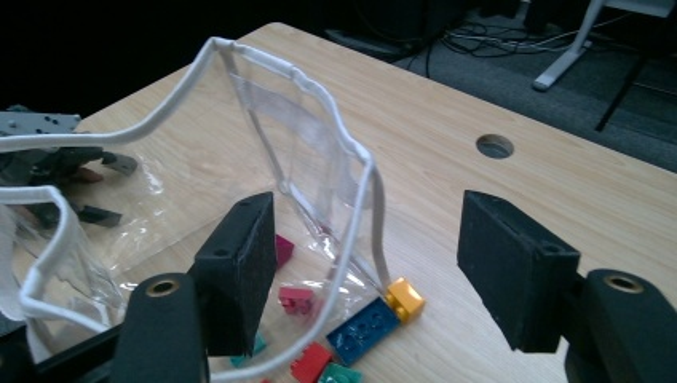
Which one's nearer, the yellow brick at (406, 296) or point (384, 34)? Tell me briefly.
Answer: That would be the yellow brick at (406, 296).
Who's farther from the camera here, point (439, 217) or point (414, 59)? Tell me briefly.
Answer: Point (414, 59).
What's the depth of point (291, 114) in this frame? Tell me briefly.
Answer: 12 inches from the camera.
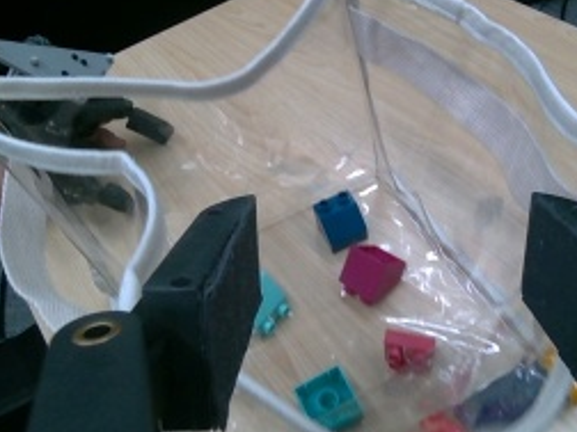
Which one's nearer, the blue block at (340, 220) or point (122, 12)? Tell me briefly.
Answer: That would be the blue block at (340, 220).
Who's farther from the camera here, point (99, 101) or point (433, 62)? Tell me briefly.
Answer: Point (99, 101).
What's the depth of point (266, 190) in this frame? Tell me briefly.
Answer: 17 inches from the camera.
